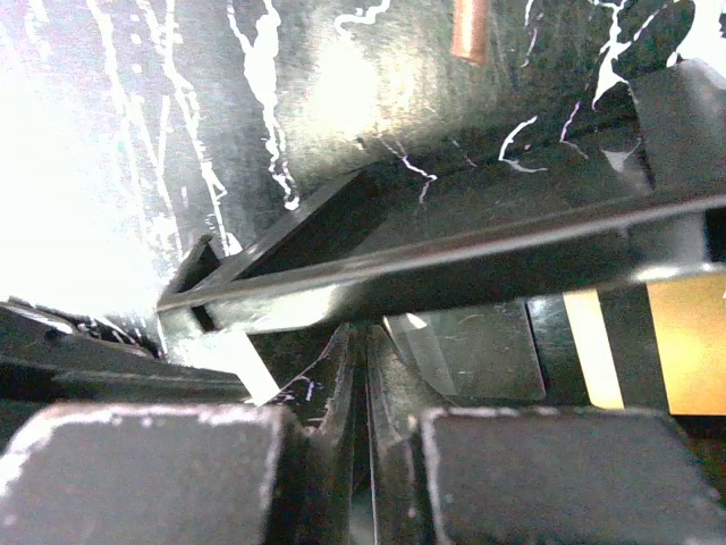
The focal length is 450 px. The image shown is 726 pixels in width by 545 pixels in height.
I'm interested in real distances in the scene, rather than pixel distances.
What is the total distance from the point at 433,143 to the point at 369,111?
23mm

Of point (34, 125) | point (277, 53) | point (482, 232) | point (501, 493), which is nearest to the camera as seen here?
point (501, 493)

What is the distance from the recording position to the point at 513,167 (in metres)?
0.12

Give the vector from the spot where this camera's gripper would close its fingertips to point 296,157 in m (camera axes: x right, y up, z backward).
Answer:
(-0.023, 0.062, -0.008)

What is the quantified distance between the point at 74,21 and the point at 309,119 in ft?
0.33

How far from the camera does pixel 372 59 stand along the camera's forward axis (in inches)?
5.07

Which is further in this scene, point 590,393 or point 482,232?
point 590,393

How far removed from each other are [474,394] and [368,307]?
0.12 metres

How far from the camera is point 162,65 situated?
0.16 m

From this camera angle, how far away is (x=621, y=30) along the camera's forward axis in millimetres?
103

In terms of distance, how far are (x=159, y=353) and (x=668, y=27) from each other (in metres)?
0.28

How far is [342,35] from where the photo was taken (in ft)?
0.42

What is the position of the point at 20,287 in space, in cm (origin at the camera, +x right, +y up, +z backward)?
(-23.8, -0.7, -30.2)

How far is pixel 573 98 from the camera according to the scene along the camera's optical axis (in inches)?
4.48

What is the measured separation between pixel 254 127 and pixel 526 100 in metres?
0.09

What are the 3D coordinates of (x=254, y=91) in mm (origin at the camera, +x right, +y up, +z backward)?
(-38, 63, -150)

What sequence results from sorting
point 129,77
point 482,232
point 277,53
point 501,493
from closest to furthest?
point 501,493 < point 482,232 < point 277,53 < point 129,77

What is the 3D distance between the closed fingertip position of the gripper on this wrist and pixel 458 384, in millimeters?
53

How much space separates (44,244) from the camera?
0.849ft

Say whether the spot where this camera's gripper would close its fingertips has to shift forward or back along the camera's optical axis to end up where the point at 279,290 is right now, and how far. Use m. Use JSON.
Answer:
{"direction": "back", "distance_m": 0.069}

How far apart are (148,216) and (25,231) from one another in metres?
0.11

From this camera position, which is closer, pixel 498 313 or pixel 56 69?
pixel 498 313

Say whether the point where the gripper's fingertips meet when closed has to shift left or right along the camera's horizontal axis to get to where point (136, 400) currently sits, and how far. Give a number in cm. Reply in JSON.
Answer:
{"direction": "left", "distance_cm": 8.7}

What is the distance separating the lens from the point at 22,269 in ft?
0.94

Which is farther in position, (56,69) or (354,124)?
(56,69)

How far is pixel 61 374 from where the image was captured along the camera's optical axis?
15.3 cm

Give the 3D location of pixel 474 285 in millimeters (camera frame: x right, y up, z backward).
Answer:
(15, -1, -64)
